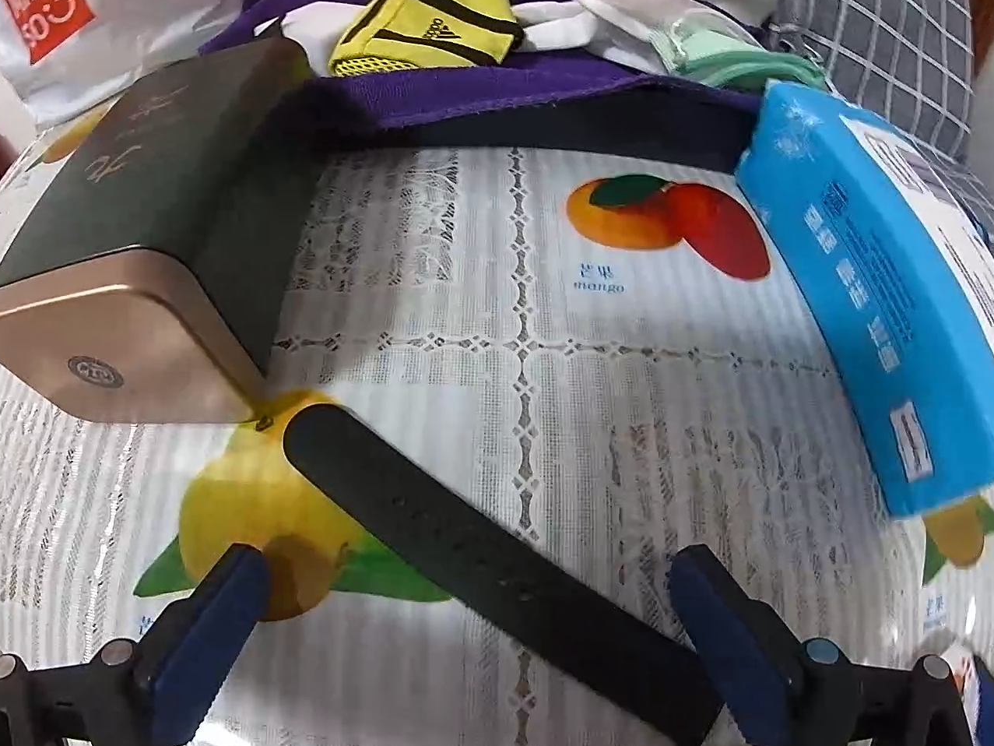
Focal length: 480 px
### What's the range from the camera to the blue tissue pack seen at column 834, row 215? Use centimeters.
11.6

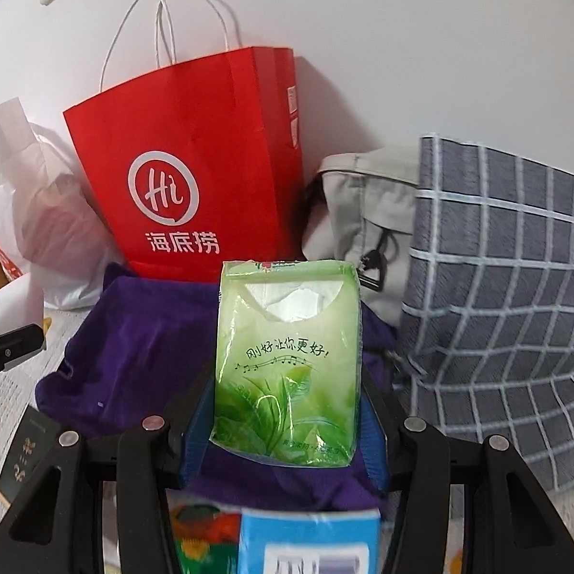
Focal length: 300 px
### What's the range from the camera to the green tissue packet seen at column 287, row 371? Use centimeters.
10.0

